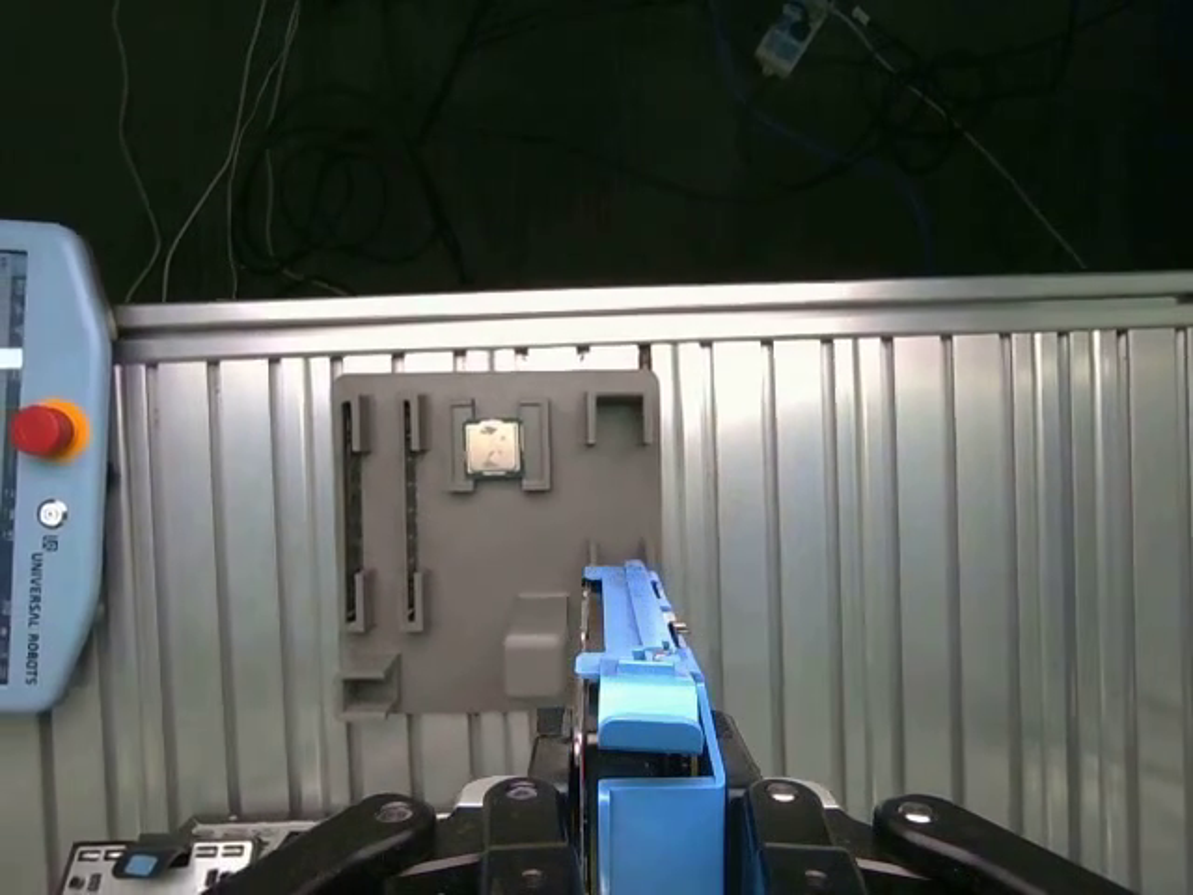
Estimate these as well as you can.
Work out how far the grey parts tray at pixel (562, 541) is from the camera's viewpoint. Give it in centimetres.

47.1

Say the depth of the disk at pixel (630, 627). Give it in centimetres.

17.8

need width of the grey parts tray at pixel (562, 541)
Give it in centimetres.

19.9

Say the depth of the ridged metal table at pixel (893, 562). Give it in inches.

19.2

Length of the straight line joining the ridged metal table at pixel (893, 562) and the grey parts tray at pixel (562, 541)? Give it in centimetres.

22.0

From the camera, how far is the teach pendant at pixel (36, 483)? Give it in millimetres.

437

